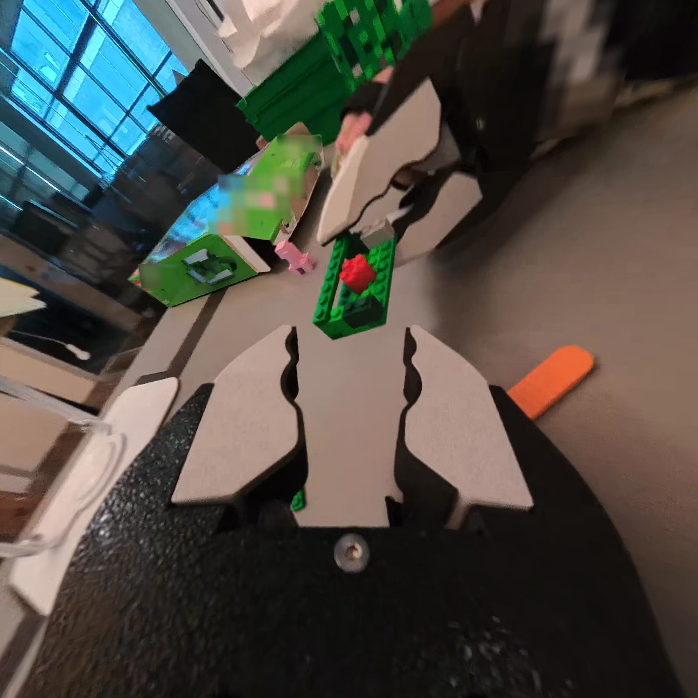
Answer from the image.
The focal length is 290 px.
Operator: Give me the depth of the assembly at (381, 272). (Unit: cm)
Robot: 14.7
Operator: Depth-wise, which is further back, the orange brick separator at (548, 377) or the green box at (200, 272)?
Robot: green box
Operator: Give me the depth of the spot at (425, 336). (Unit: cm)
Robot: 11.7
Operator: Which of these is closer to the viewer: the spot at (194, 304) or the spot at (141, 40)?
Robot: spot at (194, 304)
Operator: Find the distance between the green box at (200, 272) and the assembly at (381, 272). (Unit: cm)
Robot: 36.8
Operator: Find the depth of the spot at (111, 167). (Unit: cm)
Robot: 429.6
